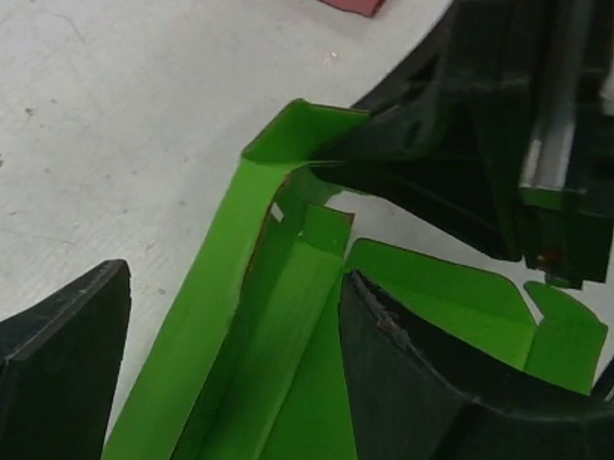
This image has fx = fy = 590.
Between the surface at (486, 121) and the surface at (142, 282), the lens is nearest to the surface at (486, 121).
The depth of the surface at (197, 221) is 0.255 m.
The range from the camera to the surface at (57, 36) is 0.257 m.
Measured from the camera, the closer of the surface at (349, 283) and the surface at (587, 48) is the surface at (587, 48).
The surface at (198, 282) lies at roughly 0.182 m from the camera.
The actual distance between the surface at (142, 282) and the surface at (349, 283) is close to 0.137 m.
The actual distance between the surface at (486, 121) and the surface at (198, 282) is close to 0.102 m.
